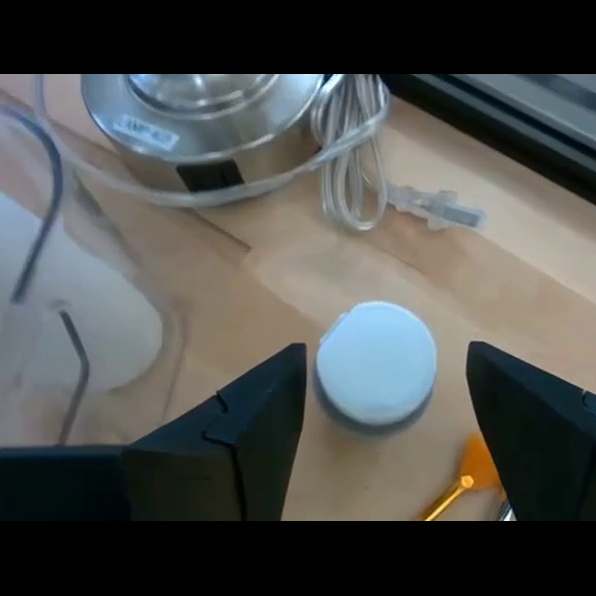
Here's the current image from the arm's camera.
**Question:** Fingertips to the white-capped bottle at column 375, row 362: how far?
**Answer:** Around 2.2 centimeters, I'd say.

